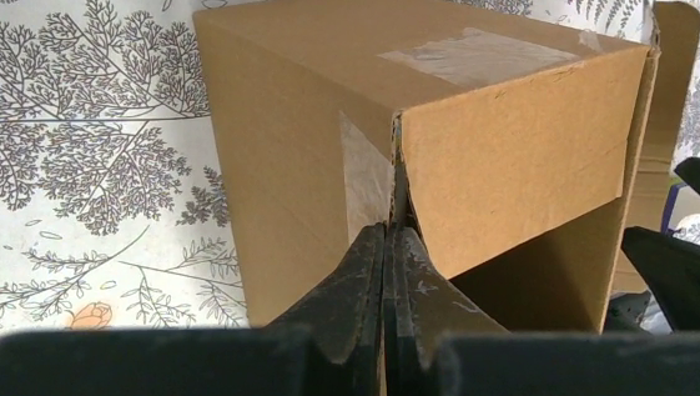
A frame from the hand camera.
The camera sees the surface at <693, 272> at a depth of 22.9 cm.
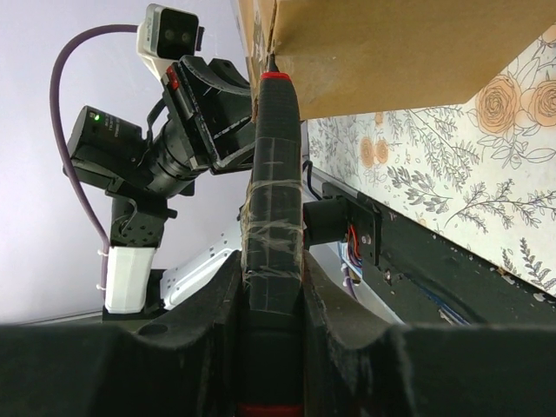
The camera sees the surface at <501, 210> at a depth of 26.3 cm.
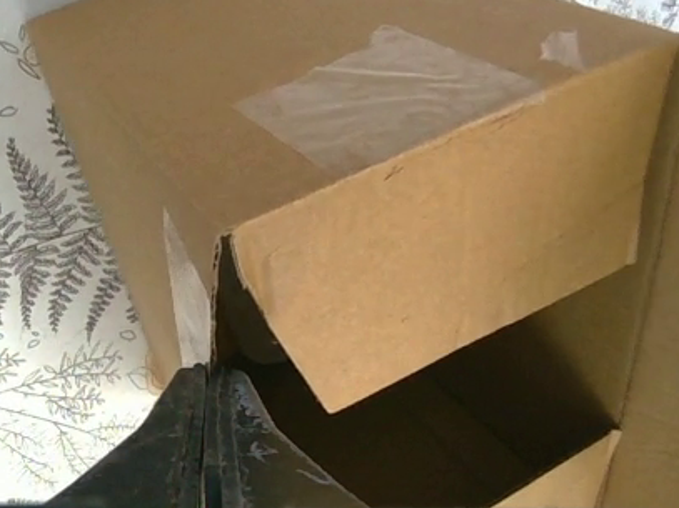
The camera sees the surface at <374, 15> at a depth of 19.8 cm.
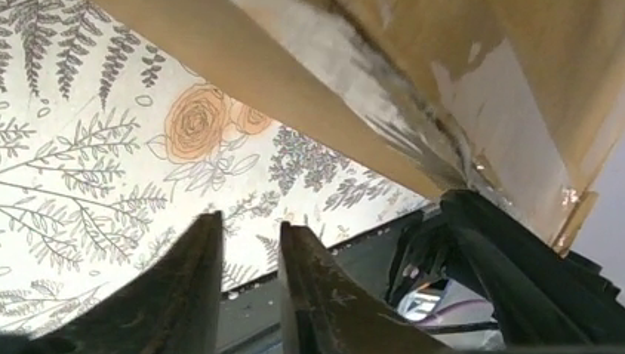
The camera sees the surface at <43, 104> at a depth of 23.0 cm.
